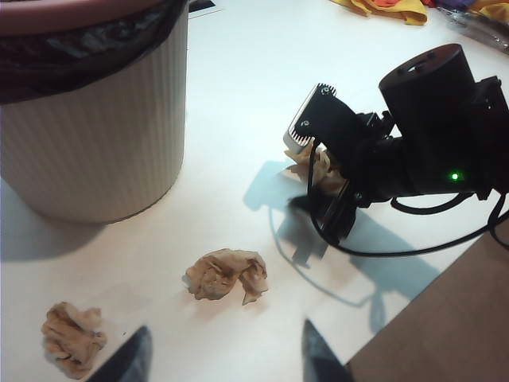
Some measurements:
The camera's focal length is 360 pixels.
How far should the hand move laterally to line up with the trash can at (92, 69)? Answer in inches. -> Should be 3.3 inches left.
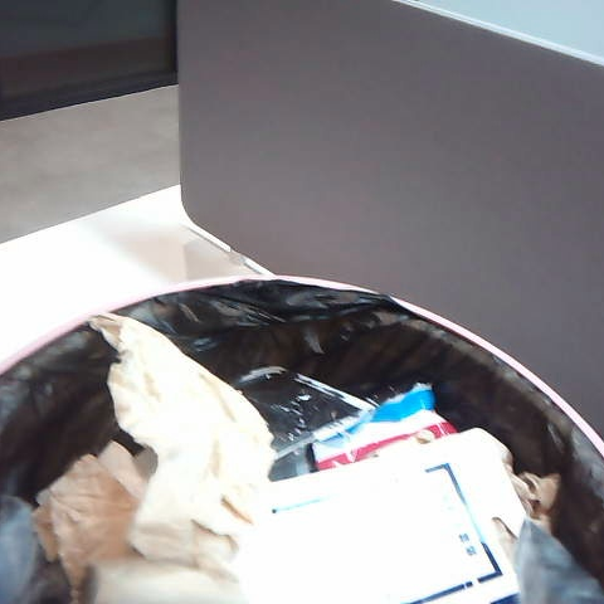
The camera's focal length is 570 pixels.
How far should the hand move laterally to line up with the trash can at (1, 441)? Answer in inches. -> Should be 4.1 inches left.
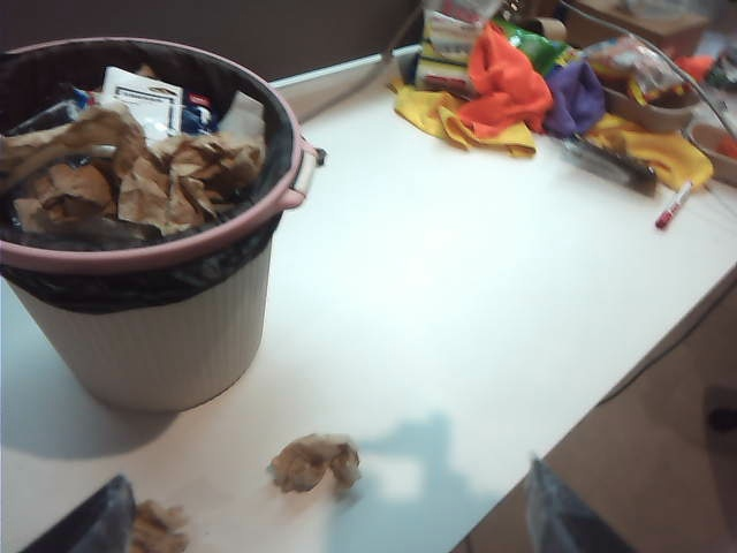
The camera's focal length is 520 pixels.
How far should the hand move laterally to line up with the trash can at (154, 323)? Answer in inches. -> Should be 6.0 inches left.
